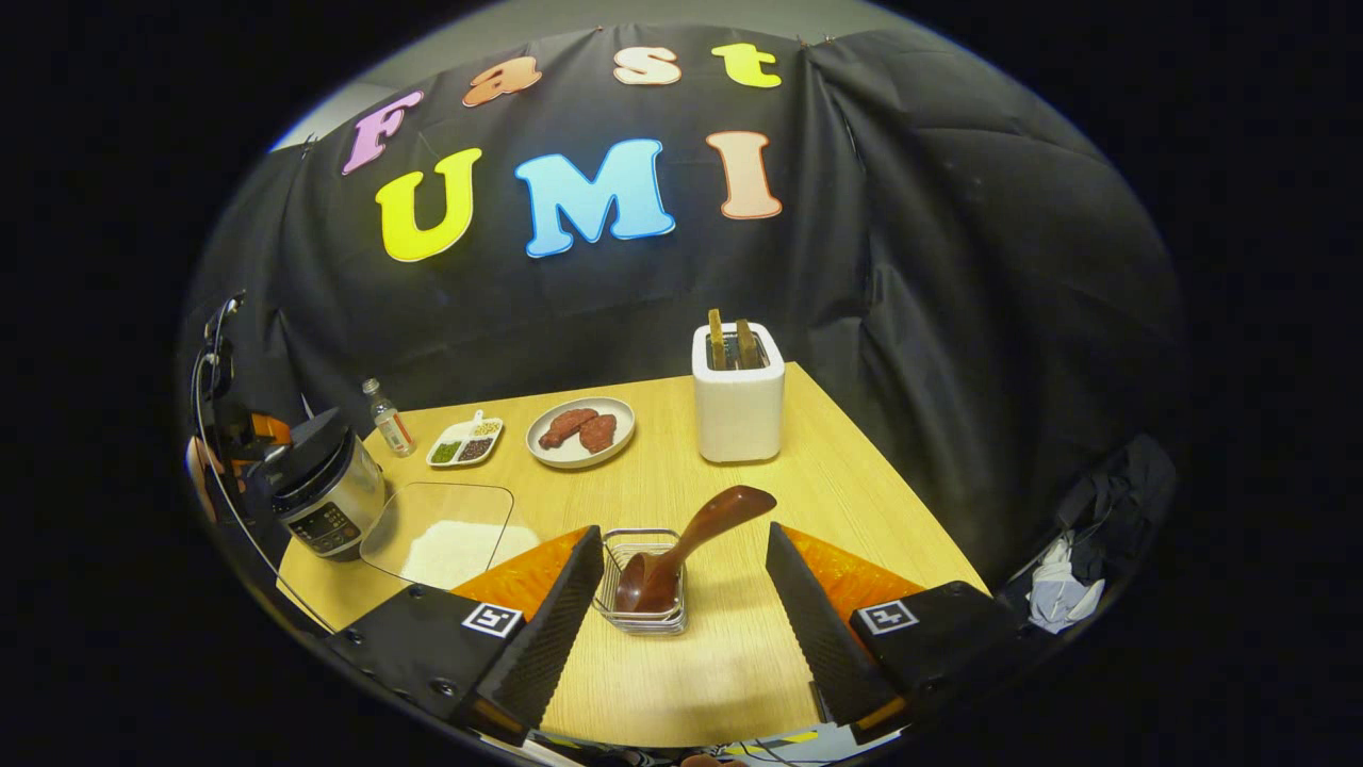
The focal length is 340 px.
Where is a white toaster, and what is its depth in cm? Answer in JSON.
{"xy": [739, 400], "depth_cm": 44.1}
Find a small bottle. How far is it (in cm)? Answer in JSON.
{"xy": [390, 414], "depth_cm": 52.1}
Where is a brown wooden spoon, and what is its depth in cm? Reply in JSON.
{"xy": [692, 538], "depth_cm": 22.2}
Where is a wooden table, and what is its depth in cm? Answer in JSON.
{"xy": [852, 500], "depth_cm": 39.4}
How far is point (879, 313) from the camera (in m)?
0.782
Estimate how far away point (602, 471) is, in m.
0.515
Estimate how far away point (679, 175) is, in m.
0.692
